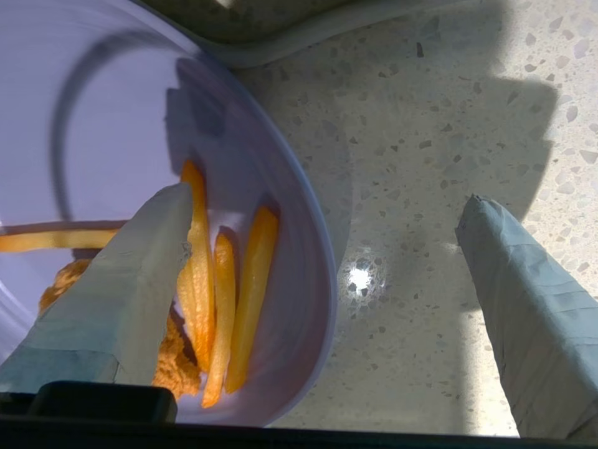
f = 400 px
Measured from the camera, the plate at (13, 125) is 6 inches away.
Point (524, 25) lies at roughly 4 inches from the camera.
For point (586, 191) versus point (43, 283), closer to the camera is point (586, 191).
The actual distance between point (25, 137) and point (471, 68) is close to 6 inches.
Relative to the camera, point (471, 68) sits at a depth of 4 inches.
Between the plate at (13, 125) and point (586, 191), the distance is 8 inches.
